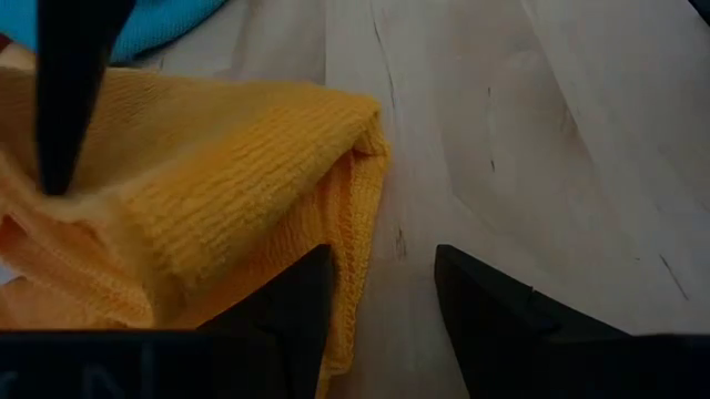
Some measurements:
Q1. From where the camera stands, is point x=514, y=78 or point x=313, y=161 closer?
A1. point x=313, y=161

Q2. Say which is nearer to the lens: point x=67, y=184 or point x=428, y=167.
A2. point x=67, y=184

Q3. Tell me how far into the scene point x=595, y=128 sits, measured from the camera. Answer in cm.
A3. 12.8

